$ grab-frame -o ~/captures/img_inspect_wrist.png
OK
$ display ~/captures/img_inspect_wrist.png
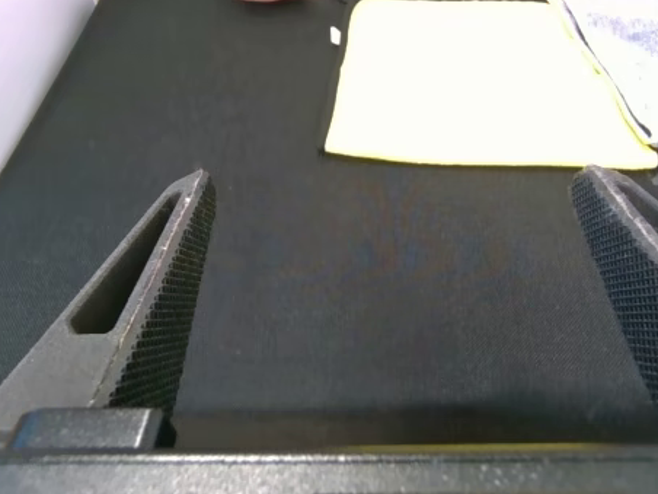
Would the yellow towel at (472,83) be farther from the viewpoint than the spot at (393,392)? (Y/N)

Y

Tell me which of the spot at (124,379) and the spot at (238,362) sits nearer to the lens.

The spot at (124,379)

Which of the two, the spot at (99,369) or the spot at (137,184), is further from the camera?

The spot at (137,184)

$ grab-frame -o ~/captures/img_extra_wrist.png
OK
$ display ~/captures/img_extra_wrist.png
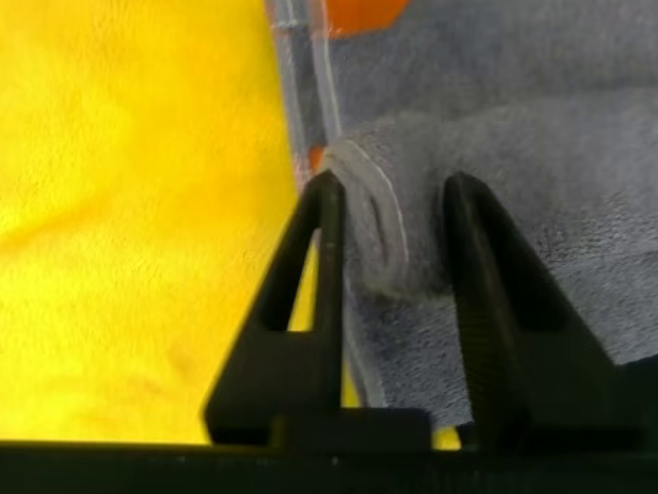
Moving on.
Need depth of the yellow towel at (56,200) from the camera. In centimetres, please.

About 17.8 cm

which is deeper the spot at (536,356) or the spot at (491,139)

The spot at (491,139)

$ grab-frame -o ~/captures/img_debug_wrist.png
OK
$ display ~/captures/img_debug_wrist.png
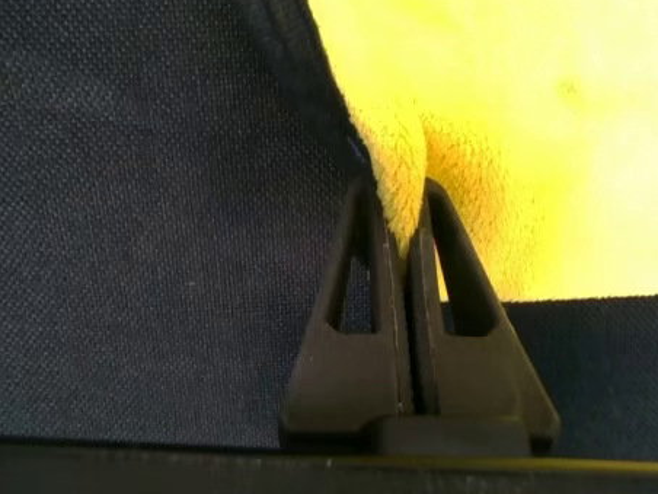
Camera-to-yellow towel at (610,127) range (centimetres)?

About 14.0 cm

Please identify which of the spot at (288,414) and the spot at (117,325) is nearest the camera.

The spot at (288,414)

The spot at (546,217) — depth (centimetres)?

About 14.4 cm

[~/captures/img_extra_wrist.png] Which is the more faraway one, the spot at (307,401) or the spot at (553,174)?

The spot at (553,174)

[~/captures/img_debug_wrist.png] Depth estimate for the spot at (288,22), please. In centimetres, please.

About 12.5 cm

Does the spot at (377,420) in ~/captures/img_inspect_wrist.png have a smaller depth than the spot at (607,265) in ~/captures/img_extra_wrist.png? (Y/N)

N

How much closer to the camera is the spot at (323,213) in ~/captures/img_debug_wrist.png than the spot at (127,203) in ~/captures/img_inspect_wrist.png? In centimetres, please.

25.8 cm

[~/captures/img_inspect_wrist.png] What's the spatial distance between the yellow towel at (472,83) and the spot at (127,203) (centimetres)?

About 35.2 cm

